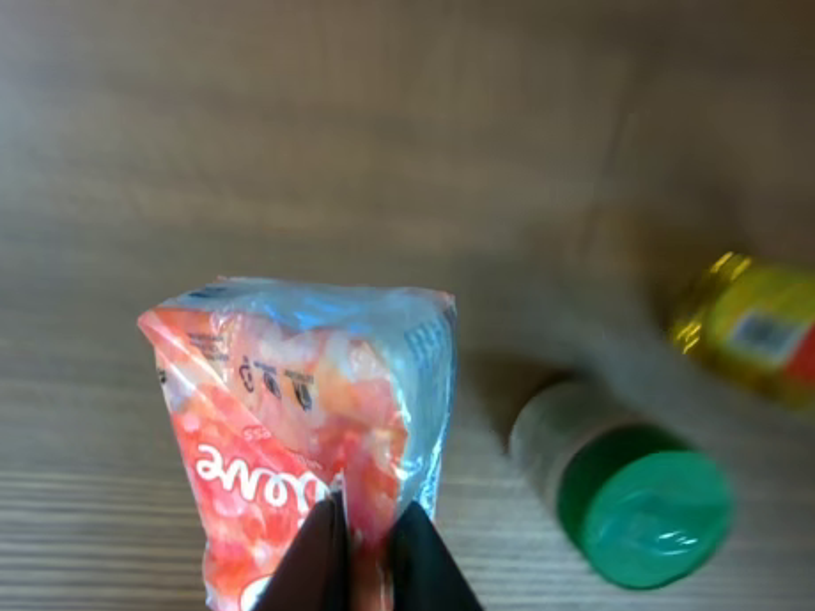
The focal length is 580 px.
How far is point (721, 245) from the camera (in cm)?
29.8
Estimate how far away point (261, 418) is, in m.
0.098
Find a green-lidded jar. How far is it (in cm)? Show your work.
Location: (633, 489)
Opposite edges: (575, 546), (656, 425)
Size in the image = sqrt((656 - 575)**2 + (546 - 425)**2) = 146 px
Physical size ~ 6.1 cm
Distance from the camera = focal length * physical size / size in the image = 580 * 6.1 / 146 = 24.2 cm
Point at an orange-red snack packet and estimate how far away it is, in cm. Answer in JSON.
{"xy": [307, 369], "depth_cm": 8.4}
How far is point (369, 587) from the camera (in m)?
0.083
